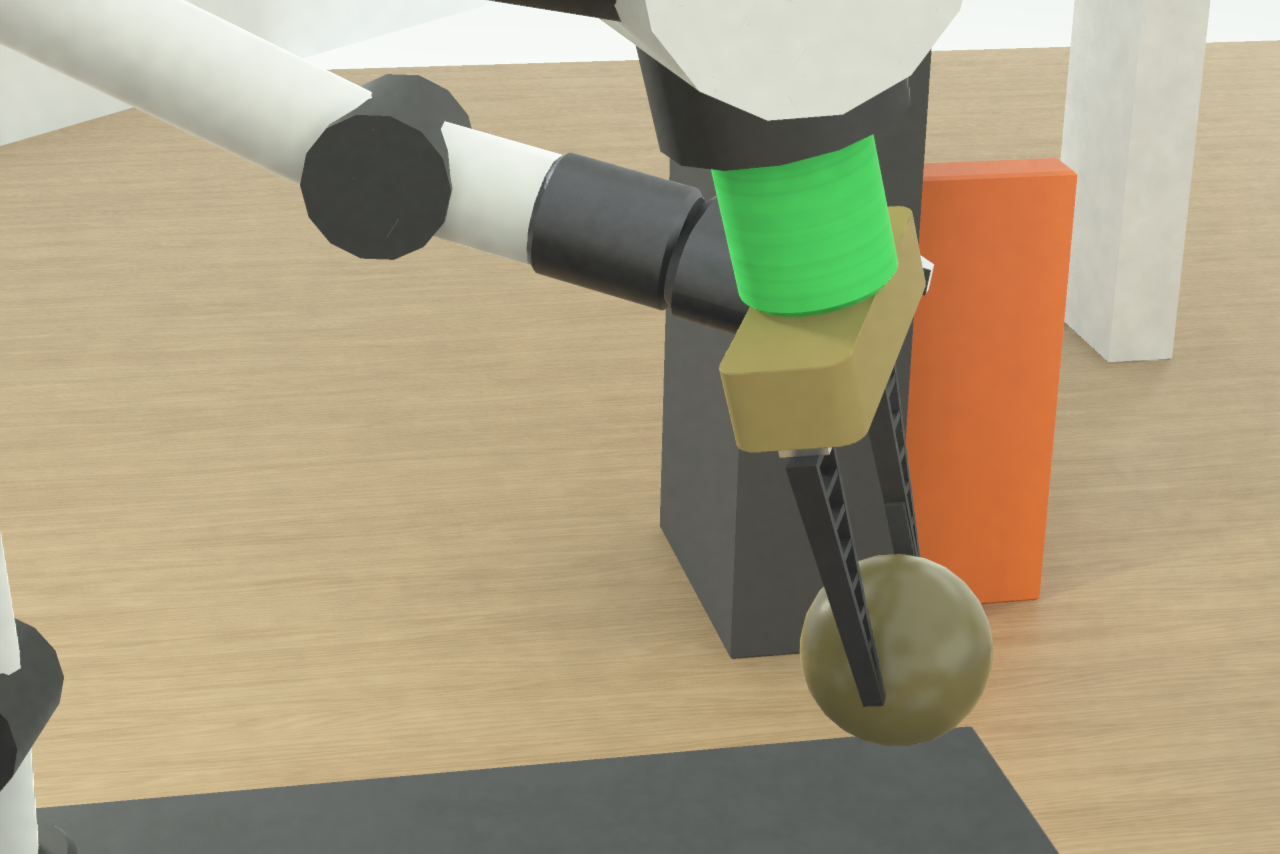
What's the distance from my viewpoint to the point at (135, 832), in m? About 1.22m from the camera.
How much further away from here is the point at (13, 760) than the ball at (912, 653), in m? Close to 0.22m.
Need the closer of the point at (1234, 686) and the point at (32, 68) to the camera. It looks like the point at (1234, 686) is nearer.
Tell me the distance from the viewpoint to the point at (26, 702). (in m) Roughly 1.09m.
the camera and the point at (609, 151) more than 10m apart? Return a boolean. false
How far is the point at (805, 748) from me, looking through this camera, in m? 1.31m, roughly.
